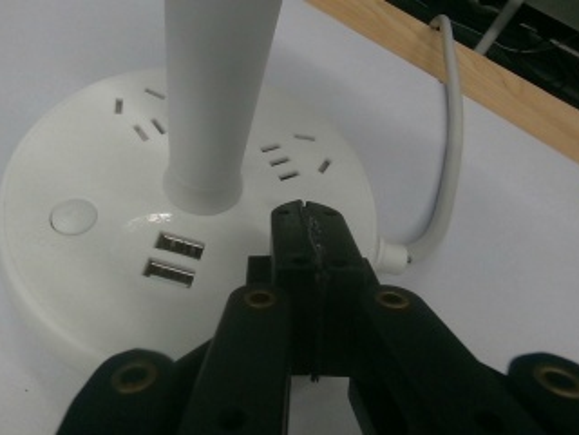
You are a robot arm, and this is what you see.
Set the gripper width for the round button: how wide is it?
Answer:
1.2 centimetres
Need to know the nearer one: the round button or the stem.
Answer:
the stem
